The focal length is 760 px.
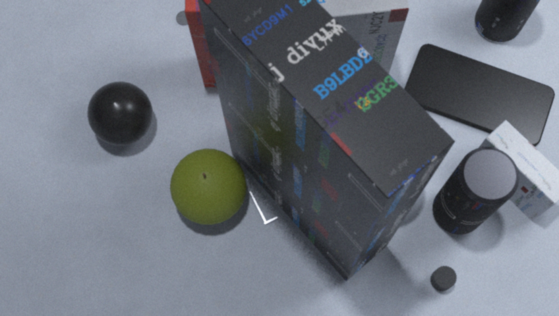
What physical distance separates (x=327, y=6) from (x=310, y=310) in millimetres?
299

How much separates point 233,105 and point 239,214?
18.4 centimetres

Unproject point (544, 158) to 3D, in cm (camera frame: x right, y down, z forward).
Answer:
(25.4, 0.1, 73.2)

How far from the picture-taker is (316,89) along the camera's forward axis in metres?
0.47

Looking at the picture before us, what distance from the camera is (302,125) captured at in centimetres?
49.8

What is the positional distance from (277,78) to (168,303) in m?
0.37

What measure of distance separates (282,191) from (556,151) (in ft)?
1.01

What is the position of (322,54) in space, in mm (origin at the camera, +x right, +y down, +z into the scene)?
(27, -65, 480)

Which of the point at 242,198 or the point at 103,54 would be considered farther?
the point at 103,54

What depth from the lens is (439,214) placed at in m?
0.76

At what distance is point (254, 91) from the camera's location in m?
0.54

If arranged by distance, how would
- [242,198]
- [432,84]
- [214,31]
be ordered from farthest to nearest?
[432,84]
[242,198]
[214,31]

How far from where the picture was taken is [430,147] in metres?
0.46

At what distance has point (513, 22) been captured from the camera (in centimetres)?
79.7

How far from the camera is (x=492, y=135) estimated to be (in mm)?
739

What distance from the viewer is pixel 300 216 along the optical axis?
0.73 meters

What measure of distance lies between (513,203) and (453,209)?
11.0cm

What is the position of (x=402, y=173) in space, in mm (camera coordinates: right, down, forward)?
(73, 9, 456)

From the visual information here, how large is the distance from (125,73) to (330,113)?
42.9 centimetres

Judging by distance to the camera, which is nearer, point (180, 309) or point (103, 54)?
point (180, 309)

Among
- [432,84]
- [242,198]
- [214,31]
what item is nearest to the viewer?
[214,31]

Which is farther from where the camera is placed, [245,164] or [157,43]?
[157,43]

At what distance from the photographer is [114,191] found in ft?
2.63
